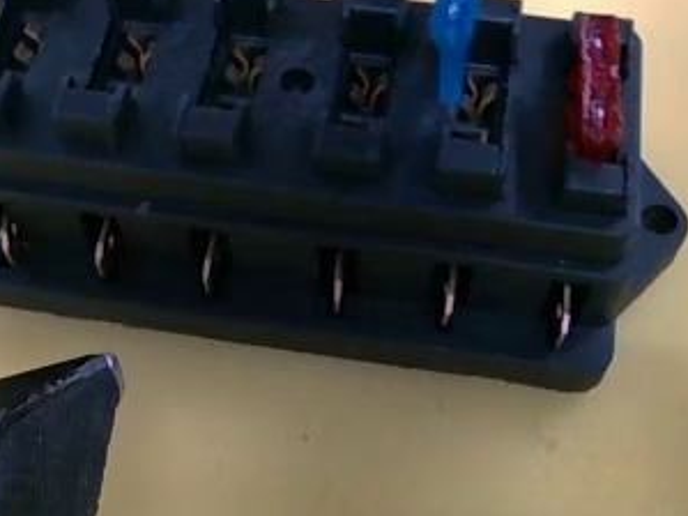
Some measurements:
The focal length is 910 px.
quick check: the point at (562, 199) or the point at (24, 28) closer to cam?
A. the point at (24, 28)
B. the point at (562, 199)
=> B.
What depth would a depth sensor at the camera report for the fuse box located at (300, 203)?
A. 5.7 centimeters
B. 11.3 centimeters
C. 22.5 centimeters
=> B.
Need depth of the point at (392, 210) from the camera.
A. 81.1 centimeters
B. 21.6 centimeters
C. 41.8 centimeters
D. 11.1 centimeters
=> D.
What depth would a depth sensor at the camera report for the point at (371, 399)?
A. 26.0 centimeters
B. 12.6 centimeters
=> B.
